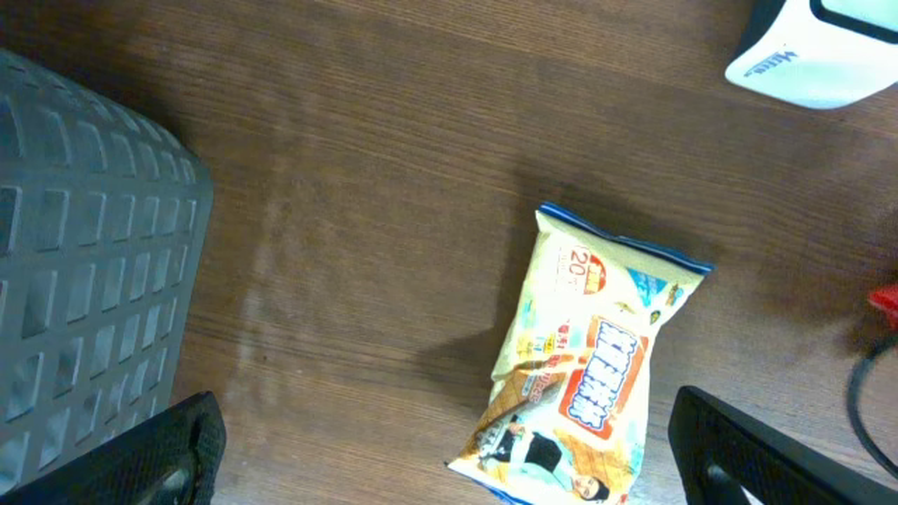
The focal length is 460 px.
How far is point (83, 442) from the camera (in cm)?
24.0
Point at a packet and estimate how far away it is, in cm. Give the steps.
Pixel: (553, 449)
Edges: (504, 344), (647, 395)
Apparent size = sqrt((647 - 504)^2 + (395 - 344)^2) = 152 px
Physical size ≈ 10.6 cm
Distance = focal length * physical size / apparent size = 460 * 10.6 / 152 = 32.1 cm
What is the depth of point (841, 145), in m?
0.344
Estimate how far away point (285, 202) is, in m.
0.352
